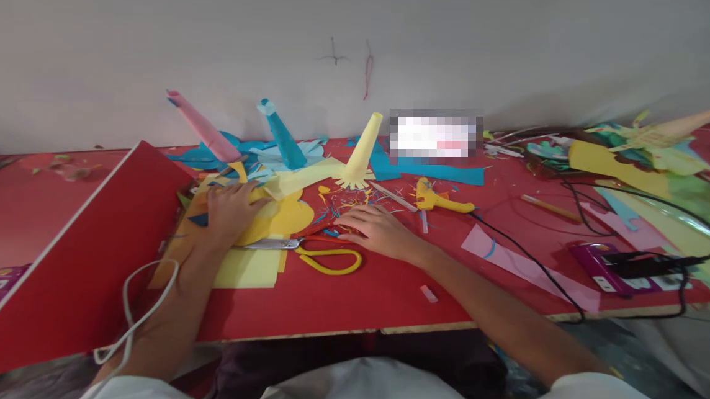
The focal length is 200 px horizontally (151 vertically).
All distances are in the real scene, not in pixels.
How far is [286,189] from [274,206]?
5.8cm

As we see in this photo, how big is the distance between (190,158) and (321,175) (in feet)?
1.129

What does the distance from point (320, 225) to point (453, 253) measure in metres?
0.259

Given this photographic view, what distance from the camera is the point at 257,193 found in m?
0.421

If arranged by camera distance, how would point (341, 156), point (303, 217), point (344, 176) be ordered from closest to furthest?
point (303, 217), point (344, 176), point (341, 156)

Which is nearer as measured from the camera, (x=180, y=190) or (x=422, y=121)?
(x=180, y=190)

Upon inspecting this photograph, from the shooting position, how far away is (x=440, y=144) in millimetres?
527

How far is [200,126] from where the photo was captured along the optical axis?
0.362 meters

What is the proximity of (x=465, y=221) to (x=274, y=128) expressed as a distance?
0.456 meters

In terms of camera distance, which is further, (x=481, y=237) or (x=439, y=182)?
(x=439, y=182)

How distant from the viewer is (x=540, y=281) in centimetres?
36.2

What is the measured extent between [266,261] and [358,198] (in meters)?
0.245

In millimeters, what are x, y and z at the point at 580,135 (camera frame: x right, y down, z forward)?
(673, -254, 648)

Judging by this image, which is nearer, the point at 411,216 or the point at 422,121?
the point at 411,216

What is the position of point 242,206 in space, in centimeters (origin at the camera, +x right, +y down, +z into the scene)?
(-21.1, 1.6, 35.1)

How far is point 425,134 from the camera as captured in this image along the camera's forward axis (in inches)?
20.59

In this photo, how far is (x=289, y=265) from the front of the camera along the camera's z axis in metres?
0.340

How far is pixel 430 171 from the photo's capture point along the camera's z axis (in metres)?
0.503

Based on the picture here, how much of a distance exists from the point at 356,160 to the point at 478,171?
1.072ft

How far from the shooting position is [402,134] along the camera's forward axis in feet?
1.717

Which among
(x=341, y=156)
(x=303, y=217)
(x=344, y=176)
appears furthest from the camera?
(x=341, y=156)

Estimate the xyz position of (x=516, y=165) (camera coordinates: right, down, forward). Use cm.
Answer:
(42.1, -11.9, 55.3)

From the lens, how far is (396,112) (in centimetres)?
51.5
